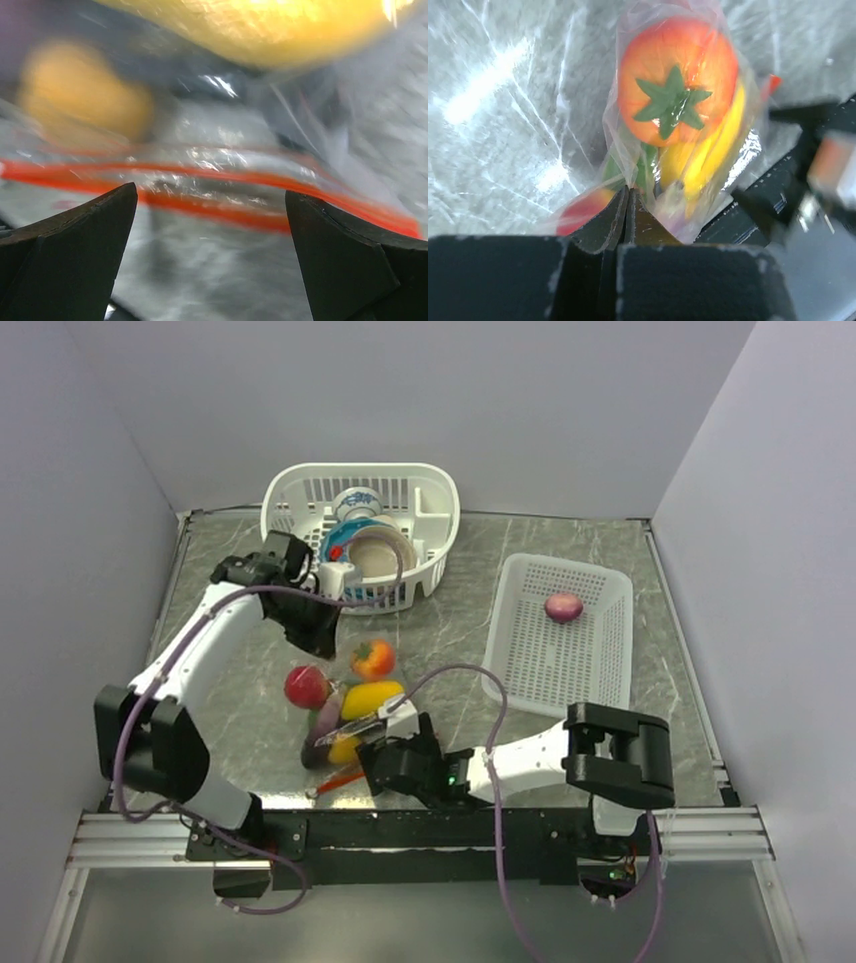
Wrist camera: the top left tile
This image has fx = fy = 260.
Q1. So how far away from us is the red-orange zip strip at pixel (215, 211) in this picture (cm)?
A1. Roughly 16.1 cm

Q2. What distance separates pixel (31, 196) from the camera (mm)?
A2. Roughly 177 mm

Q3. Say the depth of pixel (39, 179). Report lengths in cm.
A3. Roughly 17.7 cm

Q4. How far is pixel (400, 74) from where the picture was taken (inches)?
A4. Roughly 6.0 in

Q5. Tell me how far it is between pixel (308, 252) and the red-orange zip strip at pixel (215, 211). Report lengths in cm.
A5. Roughly 6.3 cm

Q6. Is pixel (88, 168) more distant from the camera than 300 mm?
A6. No

